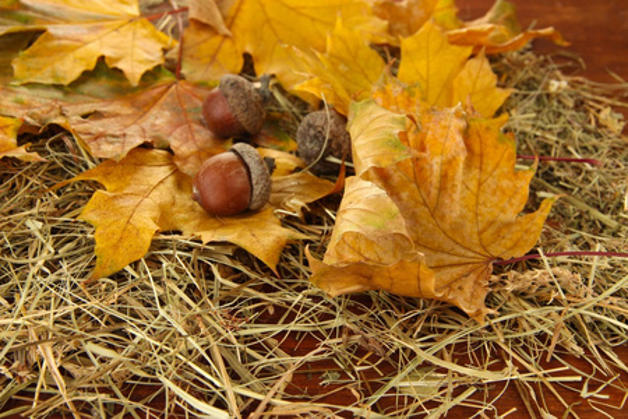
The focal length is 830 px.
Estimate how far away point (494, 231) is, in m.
0.269
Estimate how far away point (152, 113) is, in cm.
30.6
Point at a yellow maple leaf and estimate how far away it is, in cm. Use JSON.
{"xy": [434, 207], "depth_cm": 26.9}
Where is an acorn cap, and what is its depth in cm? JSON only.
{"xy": [256, 175], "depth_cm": 27.7}
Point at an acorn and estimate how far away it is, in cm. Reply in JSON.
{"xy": [233, 182], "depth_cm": 27.3}
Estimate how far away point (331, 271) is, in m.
0.243
